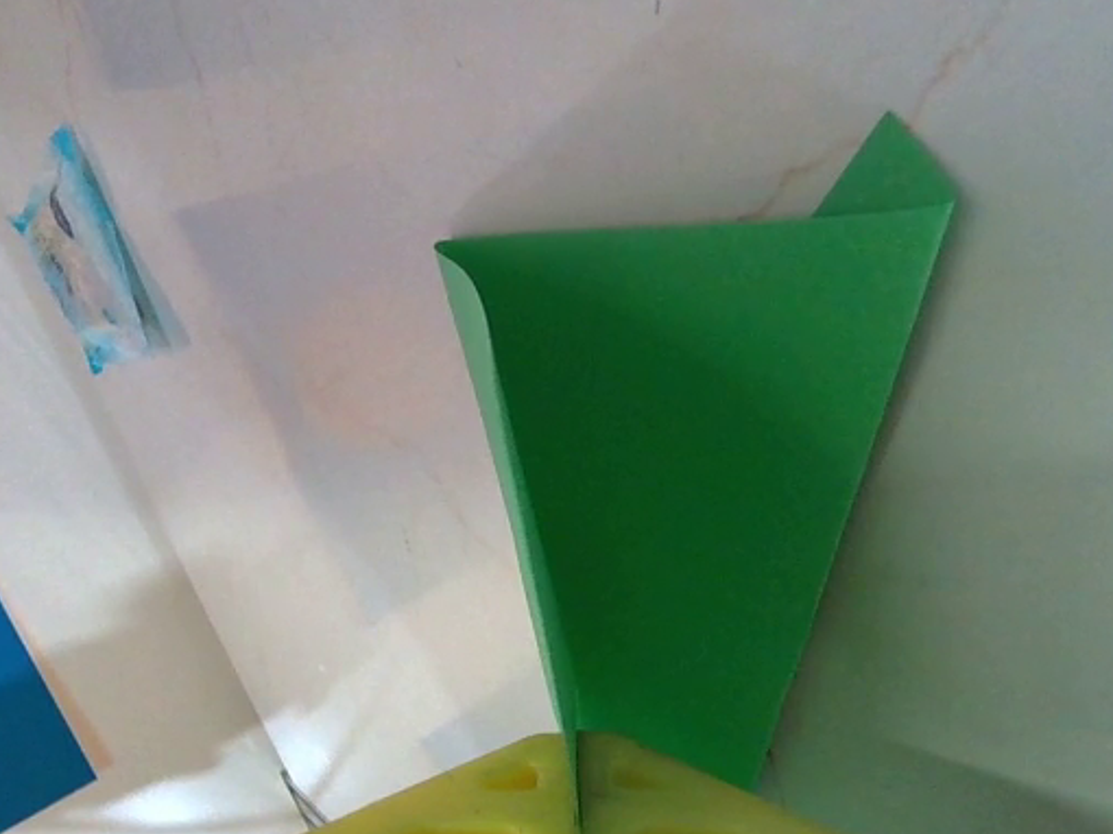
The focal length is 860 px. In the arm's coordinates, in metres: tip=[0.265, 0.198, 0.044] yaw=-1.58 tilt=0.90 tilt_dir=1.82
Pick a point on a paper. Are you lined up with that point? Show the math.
Paper: at (684, 383)
Going straight down, the gripper lands at: (750, 650)
Offset right in the picture ≈ -0.015 m
Offset up in the picture ≈ 0.032 m
Picture right, in the arm's axes = (cos(yaw), sin(yaw)) = (cos(-1.58), sin(-1.58)) = (-0.009, -1.000)
Picture up, in the arm's axes = (-sin(yaw), cos(yaw)) = (1.000, -0.009)
Move = offset right · picture right + offset up · picture up = -0.015 · (-0.009, -1.000) + 0.032 · (1.000, -0.009) = (0.032, 0.015) m
Goal = tip + move = (0.265, 0.198) + (0.032, 0.015) = (0.297, 0.213) m
Distance to move = √(0.032² + 0.015²) = 0.035 m
Lined up (within 0.02 m)? 0.035 ≥ 0.02, so no
